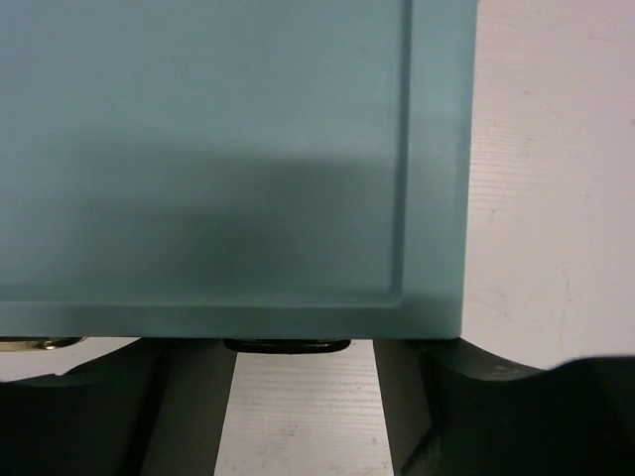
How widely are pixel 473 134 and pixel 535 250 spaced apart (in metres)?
0.081

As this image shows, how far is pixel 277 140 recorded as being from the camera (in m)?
0.081

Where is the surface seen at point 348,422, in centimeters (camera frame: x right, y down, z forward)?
(1.8, 11.4, 24.5)

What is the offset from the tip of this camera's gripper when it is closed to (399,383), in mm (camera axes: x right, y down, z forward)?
(25, 17, -50)

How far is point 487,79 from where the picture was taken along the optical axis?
9.03 inches

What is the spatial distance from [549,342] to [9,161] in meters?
0.278

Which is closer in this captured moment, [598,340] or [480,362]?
[480,362]

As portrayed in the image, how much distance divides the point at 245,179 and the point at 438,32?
0.163 ft

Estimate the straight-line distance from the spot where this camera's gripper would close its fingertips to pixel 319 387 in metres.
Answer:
0.118

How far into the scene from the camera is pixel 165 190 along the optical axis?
0.082 m

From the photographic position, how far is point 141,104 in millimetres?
80

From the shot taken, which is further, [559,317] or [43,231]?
[559,317]

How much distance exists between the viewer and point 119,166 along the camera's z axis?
81 millimetres

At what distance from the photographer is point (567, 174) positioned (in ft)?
0.773

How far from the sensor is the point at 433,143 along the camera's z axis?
0.268 feet

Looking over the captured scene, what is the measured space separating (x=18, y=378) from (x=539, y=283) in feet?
1.068

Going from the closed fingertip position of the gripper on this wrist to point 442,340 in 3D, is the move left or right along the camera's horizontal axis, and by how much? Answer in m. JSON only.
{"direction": "right", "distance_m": 0.033}

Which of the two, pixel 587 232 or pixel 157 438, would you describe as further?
pixel 587 232

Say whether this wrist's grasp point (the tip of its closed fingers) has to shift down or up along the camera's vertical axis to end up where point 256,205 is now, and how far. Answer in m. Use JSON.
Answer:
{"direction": "up", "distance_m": 0.027}

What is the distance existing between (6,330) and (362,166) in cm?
8.5

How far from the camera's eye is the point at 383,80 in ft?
0.264

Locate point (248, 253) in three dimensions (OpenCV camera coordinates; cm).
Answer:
(-1.5, 0.3, 8.4)

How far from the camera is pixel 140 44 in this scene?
79 mm

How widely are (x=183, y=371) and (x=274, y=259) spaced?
1.30 inches

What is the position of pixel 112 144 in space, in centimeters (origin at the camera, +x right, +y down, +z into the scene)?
(-4.3, -2.0, 8.0)
